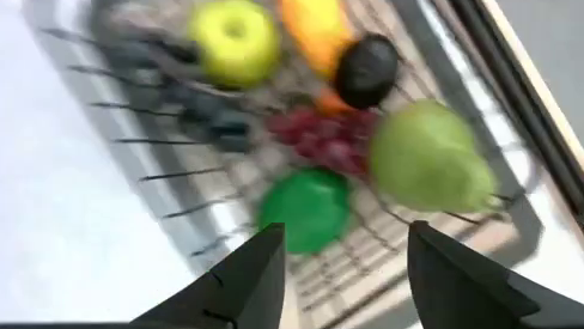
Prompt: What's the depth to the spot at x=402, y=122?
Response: Roughly 10.2 in.

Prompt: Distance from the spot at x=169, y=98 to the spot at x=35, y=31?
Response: ~7.9 in

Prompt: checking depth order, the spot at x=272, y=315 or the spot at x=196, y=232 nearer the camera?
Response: That's the spot at x=272, y=315.

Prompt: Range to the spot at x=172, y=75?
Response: 11.2 in.

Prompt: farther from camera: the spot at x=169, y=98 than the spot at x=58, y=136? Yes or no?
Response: No

